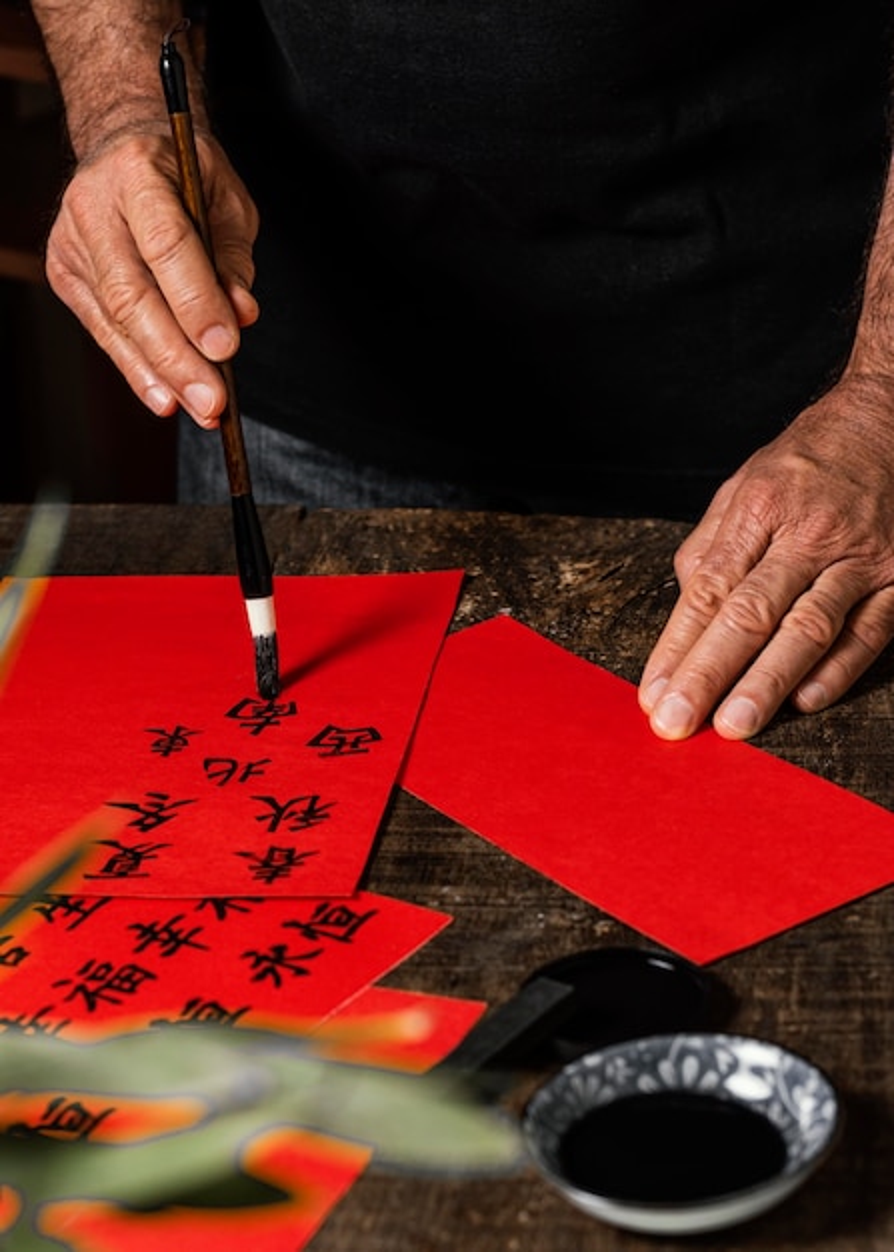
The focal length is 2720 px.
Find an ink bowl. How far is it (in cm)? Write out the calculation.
Position in the image: (683, 1129)
Edges: (527, 1141), (839, 1121)
Size in pixels = √((839 − 527)² + (1141 − 1121)²) = 313 px
Real size ≈ 10.2 cm
Distance = focal length × real size ÷ size in pixels = 2720 × 10.2 ÷ 313 = 88.6 cm
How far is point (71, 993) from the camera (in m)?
1.001
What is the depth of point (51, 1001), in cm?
99.8
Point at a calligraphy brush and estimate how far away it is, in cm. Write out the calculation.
Position in the image: (233, 417)
Edges: (173, 33), (269, 699)
Size in pixels = √((269 − 173)² + (699 − 33)²) = 673 px
Real size ≈ 30.3 cm
Distance = focal length × real size ÷ size in pixels = 2720 × 30.3 ÷ 673 = 122.5 cm
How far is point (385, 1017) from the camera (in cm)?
97.9
